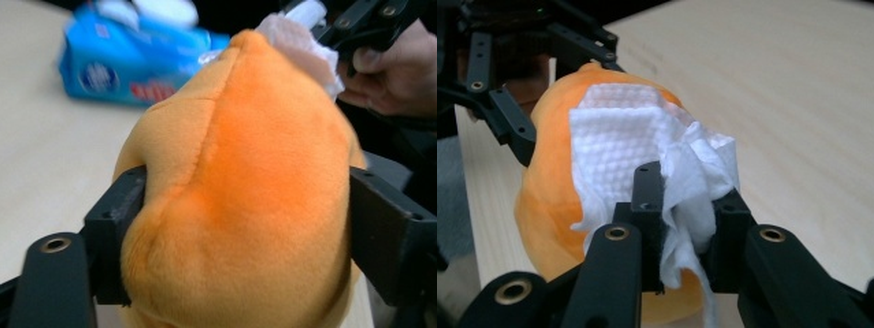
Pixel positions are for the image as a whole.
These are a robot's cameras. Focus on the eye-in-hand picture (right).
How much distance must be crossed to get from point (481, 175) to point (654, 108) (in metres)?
0.277

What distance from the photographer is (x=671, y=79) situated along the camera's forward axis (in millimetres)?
383

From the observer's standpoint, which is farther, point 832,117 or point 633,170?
point 832,117

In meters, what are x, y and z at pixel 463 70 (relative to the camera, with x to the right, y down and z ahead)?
(-0.113, -0.055, 0.171)

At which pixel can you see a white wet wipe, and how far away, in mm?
(631, 145), 101 mm

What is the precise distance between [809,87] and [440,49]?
1.114 ft

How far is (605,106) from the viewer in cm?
11.0

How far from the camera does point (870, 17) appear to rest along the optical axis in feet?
1.396

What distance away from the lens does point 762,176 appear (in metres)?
0.260

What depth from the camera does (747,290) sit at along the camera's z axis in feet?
0.230

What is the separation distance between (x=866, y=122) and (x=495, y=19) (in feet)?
1.056

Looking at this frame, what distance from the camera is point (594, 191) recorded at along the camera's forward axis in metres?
0.095

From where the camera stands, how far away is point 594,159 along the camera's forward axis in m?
0.098

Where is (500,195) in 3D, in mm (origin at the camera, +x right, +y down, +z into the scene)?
(-151, 31, 283)

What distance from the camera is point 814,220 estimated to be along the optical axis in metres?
0.226

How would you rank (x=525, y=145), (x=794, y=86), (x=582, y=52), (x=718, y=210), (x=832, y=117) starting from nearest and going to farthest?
(x=718, y=210)
(x=525, y=145)
(x=582, y=52)
(x=832, y=117)
(x=794, y=86)

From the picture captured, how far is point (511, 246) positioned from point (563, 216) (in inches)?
7.07

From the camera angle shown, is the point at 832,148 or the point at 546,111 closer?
the point at 546,111
